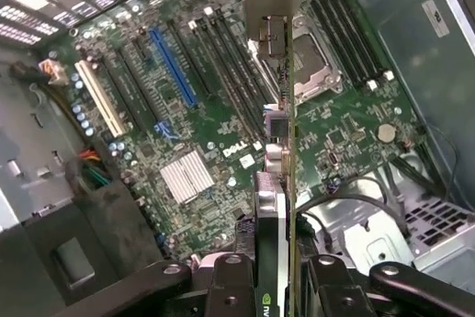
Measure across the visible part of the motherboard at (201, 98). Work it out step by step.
Real span ≈ 31.6 cm
Edge pixels: (99, 156), (360, 8)
Span in pixels = √((360 − 99)² + (156 − 8)²) = 300 px
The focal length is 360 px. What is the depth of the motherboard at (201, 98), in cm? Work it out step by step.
Depth = focal length × real span ÷ span in pixels = 360 × 31.6 ÷ 300 = 37.9 cm
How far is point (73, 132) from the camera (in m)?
0.376
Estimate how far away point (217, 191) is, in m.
0.390
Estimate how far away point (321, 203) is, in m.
0.388
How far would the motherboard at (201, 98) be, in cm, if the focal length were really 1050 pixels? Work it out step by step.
Depth = focal length × real span ÷ span in pixels = 1050 × 31.6 ÷ 300 = 110.6 cm
